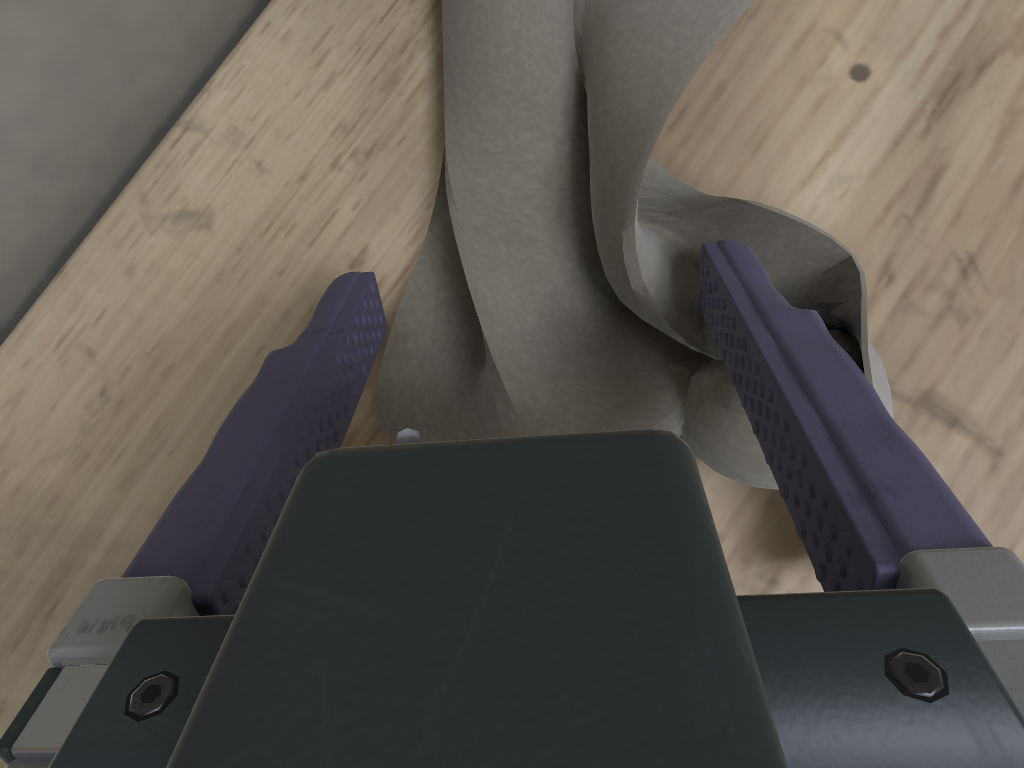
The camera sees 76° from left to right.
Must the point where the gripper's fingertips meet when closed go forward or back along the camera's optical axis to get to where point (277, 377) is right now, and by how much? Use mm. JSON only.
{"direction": "back", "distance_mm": 41}

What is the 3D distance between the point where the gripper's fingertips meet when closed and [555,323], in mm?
16

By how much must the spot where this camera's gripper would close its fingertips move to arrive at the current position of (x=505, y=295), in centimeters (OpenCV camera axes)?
(-0.8, 0.1, 0.6)

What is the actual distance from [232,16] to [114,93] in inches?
1.91

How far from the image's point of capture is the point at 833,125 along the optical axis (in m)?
0.198

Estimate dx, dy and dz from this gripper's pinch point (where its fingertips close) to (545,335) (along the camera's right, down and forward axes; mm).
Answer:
(3, 12, 8)

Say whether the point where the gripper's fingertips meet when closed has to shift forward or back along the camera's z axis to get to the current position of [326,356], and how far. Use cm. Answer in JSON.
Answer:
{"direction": "back", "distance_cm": 3.6}

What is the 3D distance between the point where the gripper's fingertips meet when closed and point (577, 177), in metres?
0.044

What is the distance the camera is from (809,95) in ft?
0.656

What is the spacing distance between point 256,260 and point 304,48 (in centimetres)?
7.5

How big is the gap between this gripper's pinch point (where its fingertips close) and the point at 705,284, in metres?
0.041

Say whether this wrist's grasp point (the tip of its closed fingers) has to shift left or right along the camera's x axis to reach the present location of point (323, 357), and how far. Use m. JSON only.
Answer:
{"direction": "left", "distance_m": 0.044}

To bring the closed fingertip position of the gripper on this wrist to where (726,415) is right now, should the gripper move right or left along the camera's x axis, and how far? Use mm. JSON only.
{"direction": "right", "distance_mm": 43}

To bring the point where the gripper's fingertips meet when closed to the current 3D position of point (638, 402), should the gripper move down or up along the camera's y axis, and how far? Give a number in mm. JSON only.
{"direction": "down", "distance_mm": 29}

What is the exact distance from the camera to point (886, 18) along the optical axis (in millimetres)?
201

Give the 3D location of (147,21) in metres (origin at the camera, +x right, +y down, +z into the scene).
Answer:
(-0.110, -0.110, 0.197)

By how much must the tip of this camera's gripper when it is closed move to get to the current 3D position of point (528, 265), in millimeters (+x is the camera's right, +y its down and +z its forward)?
(-2, -8, 13)

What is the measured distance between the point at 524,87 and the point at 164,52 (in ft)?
0.387

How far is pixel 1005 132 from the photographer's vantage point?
7.57 inches

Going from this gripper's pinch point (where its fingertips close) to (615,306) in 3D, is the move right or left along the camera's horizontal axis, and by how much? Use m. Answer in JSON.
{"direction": "right", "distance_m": 0.024}
